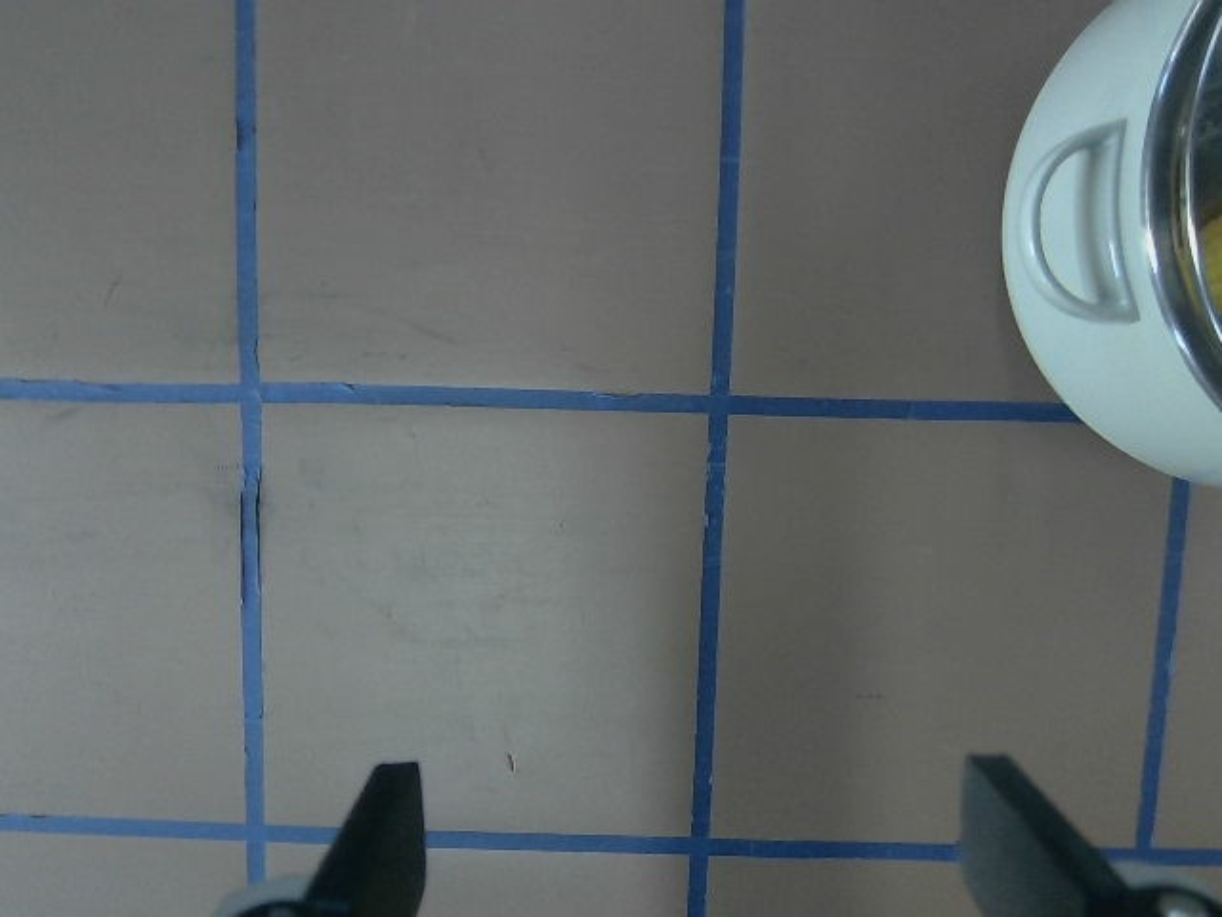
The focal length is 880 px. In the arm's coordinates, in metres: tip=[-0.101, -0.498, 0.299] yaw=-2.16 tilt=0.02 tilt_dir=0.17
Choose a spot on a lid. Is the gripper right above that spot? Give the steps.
Lid: pixel (1180, 190)
Where the gripper would land: (648, 521)
Error right in the picture: about 0.184 m
Error up in the picture: about 0.137 m
Picture right, in the arm's axes = (cos(yaw), sin(yaw)) = (cos(-2.16), sin(-2.16)) = (-0.556, -0.831)
Picture up, in the arm's axes = (-sin(yaw), cos(yaw)) = (0.831, -0.556)
Move = error right * picture right + error up * picture up = 0.184 * (-0.556, -0.831) + 0.137 * (0.831, -0.556) = (0.012, -0.229) m
New position = tip + move = (-0.101, -0.498) + (0.012, -0.229) = (-0.089, -0.727) m
Distance to move = sqrt(0.012^2 + (-0.229)^2) = 0.229 m
Lined up (within 0.02 m)? 0.229 >= 0.02, so no
